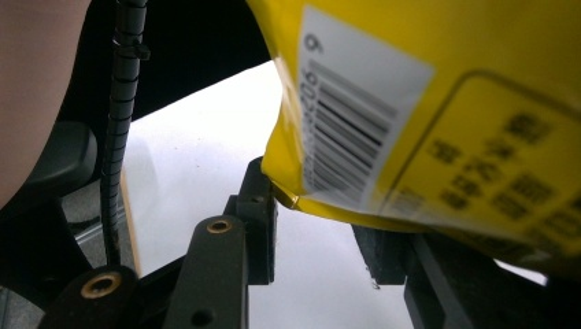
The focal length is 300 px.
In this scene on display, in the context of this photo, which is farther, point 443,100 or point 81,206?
point 81,206

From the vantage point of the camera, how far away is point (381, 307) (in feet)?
0.577

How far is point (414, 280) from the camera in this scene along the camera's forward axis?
0.244 feet

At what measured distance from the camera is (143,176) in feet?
0.988

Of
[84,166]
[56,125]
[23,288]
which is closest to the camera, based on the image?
[84,166]

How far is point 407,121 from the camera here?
4.7 centimetres

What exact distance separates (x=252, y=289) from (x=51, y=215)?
226mm

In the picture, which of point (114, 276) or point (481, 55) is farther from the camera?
point (114, 276)

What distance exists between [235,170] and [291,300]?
130 millimetres

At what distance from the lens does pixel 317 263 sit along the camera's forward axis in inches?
7.97

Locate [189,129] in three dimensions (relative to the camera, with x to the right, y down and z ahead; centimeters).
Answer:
(-11.3, -3.9, 33.6)

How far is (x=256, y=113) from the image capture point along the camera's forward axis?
0.328m

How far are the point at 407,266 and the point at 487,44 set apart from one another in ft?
0.192

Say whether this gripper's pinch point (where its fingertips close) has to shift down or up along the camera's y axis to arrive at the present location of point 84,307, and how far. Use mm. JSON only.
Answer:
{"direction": "down", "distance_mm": 19}

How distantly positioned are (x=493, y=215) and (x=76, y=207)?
4.934ft

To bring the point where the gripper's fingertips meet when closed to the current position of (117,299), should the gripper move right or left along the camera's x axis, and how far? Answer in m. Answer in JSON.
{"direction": "left", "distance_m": 0.041}

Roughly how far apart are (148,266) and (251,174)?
0.596ft

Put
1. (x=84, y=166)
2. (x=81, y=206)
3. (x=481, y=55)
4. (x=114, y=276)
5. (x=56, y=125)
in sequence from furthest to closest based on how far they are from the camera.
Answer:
1. (x=81, y=206)
2. (x=56, y=125)
3. (x=84, y=166)
4. (x=114, y=276)
5. (x=481, y=55)

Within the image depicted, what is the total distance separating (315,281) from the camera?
19.5 cm

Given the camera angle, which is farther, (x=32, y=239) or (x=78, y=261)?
(x=78, y=261)

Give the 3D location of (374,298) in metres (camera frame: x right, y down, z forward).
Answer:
(0.051, 0.081, 0.180)

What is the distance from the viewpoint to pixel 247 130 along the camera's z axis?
0.311 metres

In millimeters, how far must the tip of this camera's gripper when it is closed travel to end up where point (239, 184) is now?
162

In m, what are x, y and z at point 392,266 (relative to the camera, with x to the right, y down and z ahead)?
(0.028, 0.028, 0.081)

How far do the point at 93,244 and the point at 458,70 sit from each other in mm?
1316

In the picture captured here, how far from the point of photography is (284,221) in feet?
0.756

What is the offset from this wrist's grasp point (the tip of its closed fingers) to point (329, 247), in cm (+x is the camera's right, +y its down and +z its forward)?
(1.9, 5.2, 9.6)
